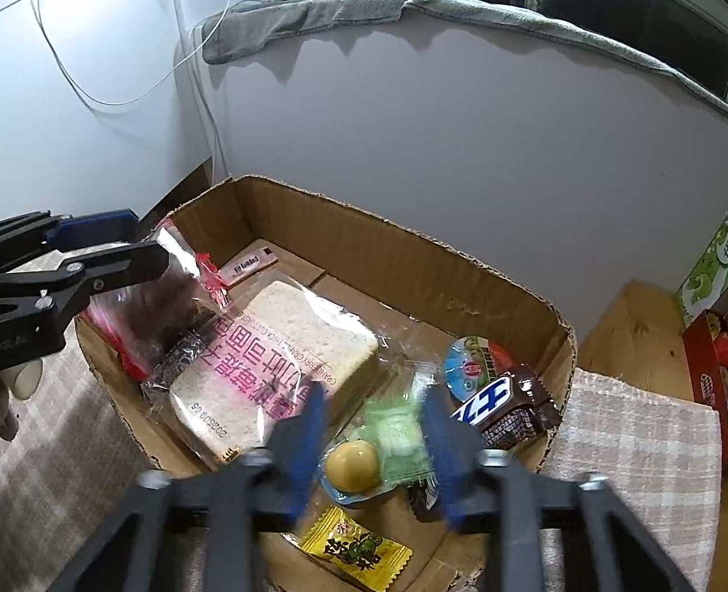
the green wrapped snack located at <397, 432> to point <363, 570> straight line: 7 centimetres.
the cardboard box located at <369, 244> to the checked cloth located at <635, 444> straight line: 22 centimetres.
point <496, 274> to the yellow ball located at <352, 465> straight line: 12 centimetres.
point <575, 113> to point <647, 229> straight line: 27 centimetres.
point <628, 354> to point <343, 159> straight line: 66 centimetres.
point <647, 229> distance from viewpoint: 47 centimetres.
